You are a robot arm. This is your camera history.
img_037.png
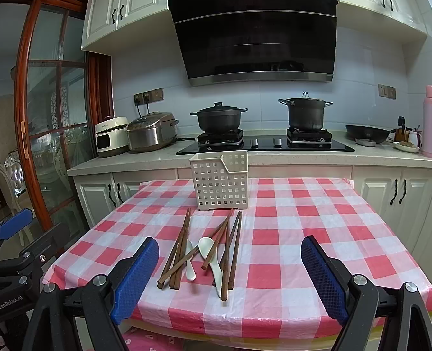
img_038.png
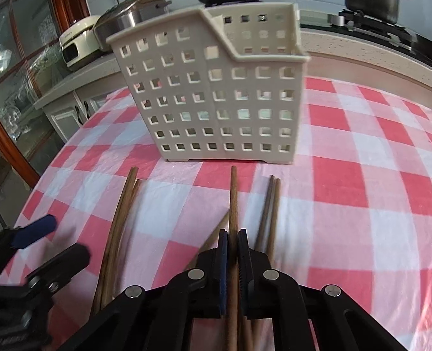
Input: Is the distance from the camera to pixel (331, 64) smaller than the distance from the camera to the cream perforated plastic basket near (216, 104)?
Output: No
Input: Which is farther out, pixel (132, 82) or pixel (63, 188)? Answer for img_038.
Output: pixel (63, 188)
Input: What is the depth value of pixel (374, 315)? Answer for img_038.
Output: Approximately 8.0 cm.
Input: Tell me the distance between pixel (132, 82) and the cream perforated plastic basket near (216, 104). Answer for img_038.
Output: 7.6 cm or so.
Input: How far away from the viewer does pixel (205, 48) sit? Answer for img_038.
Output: Maybe 11.6 cm.
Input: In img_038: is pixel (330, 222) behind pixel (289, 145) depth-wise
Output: No
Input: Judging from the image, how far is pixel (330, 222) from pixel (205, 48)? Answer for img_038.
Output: I get 16.3 cm.
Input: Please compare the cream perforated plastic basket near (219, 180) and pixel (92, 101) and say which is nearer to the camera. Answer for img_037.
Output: It looks like the cream perforated plastic basket near (219, 180) is nearer.
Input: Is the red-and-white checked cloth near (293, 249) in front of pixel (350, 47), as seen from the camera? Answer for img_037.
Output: Yes
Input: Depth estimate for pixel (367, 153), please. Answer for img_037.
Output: I'd say 66.5 cm.
